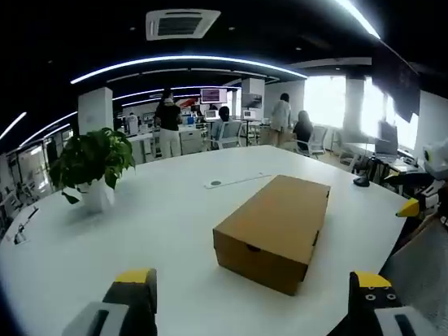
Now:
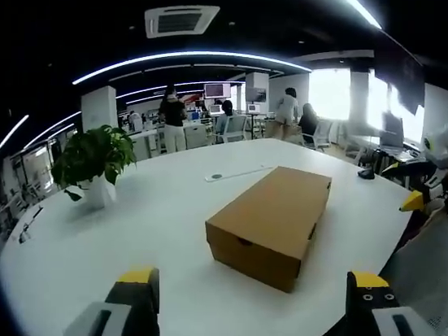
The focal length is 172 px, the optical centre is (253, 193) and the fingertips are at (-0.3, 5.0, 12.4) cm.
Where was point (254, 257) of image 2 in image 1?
[259, 262]
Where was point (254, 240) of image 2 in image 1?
[261, 246]
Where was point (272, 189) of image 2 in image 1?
[274, 197]
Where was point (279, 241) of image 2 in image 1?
[286, 247]
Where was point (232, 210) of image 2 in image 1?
[238, 218]
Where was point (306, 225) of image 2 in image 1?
[310, 233]
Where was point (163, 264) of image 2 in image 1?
[166, 269]
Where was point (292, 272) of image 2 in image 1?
[297, 276]
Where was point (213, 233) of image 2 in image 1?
[220, 240]
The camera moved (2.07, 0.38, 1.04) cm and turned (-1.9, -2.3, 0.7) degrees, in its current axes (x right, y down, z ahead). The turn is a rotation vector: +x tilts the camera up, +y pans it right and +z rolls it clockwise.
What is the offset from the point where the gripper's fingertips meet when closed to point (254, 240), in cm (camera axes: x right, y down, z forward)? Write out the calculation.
In image 1: (261, 246)
Lens distortion: too large to triangulate
Depth ≈ 22.4 cm
Right of the camera ≈ 0.1 cm
Down from the camera ≈ 6.3 cm
Offset = (right, down, depth) − fingertips = (0.1, 6.3, 22.4) − (-0.3, 5.0, 12.4) = (0.4, 1.3, 10.0) cm
Between the fingers? no
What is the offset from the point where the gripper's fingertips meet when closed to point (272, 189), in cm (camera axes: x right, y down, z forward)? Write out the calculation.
In image 1: (274, 197)
Lens distortion: small
Corrected for the turn = (274, 197) rotated by (1.9, 2.3, -0.7) degrees = (281, 191)
Shift in x = 281 − 272 = 9 px, too small to triangulate
Depth ≈ 35.6 cm
Right of the camera = (x − centre x) × depth / focal length = (272 − 253) × 35.6 / 172 = 3.9 cm
Down from the camera = (y − centre y) × depth / focal length = (189 − 193) × 35.6 / 172 = -0.8 cm
Offset = (right, down, depth) − fingertips = (3.9, -0.8, 35.6) − (-0.3, 5.0, 12.4) = (4.2, -5.8, 23.2) cm
Between the fingers? no
